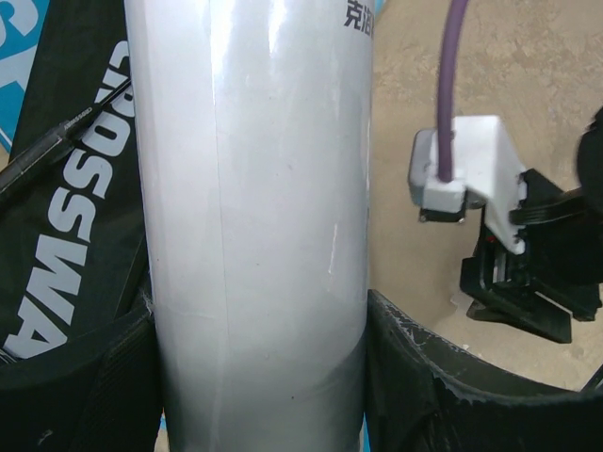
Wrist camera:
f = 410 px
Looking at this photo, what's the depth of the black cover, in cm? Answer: 35.6
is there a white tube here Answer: Yes
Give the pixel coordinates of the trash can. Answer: Not in this picture
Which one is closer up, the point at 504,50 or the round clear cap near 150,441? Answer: Not found
